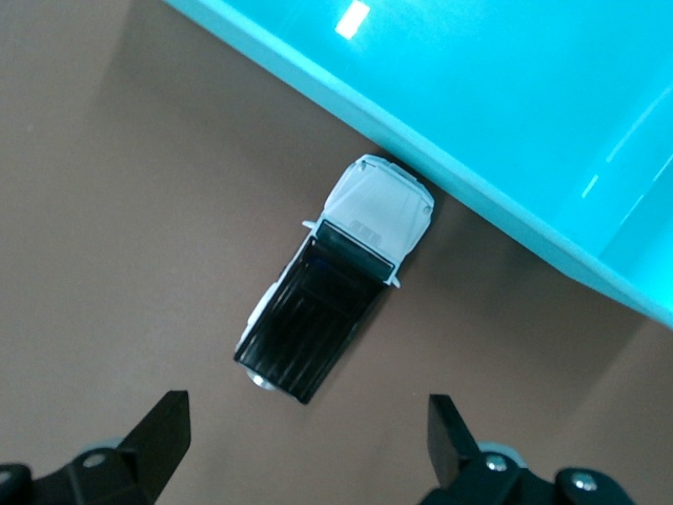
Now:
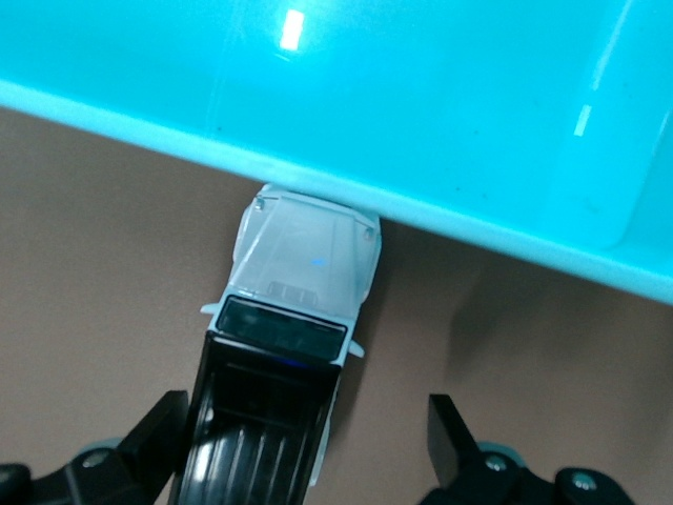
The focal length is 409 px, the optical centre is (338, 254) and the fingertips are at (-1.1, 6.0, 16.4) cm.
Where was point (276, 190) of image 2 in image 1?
[375, 160]
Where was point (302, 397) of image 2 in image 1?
[358, 297]
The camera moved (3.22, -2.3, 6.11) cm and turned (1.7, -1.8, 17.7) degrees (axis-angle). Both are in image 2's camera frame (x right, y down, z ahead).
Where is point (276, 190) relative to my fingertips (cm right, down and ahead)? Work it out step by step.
Match in image 1: (375, 160)
Lens distortion: small
Corrected for the turn = (375, 160) rotated by (-1.7, 1.8, -17.7) degrees = (359, 164)
Parallax in x = 359 - 276 = 83 px
Pixels from centre = 359 - 338 = 21 px
Depth = (focal length · move right - pixels from centre · move ahead) / parallax = (409 · 3.22 - 21 · 6.11) / 83 = (1316.98 - 128.31) / 83 = 1188.67 / 83 = 14.3 cm
Right of the camera = (x - centre x) · depth / focal length = (276 - 338) · 14.3 / 409 = -2.2 cm
Down from the camera = (y - centre y) · depth / focal length = (190 - 254) · 14.3 / 409 = -2.2 cm
From the fingertips = (right, down, depth) - fingertips = (-2.2, -2.2, 14.3) - (-1.1, 6.0, 16.4) = (-1.1, -8.2, -2.1) cm
Between the fingers? no
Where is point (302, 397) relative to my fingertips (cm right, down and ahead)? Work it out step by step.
Match in image 1: (358, 297)
Lens distortion: small
Corrected for the turn = (358, 297) rotated by (-1.7, 1.8, -17.7) degrees = (385, 299)
Parallax in y = 299 - 397 = -98 px
Pixels from centre = 299 - 254 = 45 px
Depth = (focal length · move down - pixels from centre · move ahead) / parallax = (409 · (-2.3) - 45 · 6.11) / (-98) = (-940.7 - 274.95) / (-98) = -1215.65 / (-98) = 12.4 cm
Right of the camera = (x - centre x) · depth / focal length = (302 - 338) · 12.4 / 409 = -1.1 cm
Down from the camera = (y - centre y) · depth / focal length = (397 - 254) · 12.4 / 409 = 4.3 cm
From the fingertips = (right, down, depth) - fingertips = (-1.1, 4.3, 12.4) - (-1.1, 6.0, 16.4) = (0.0, -1.7, -4.0) cm
Between the fingers? no
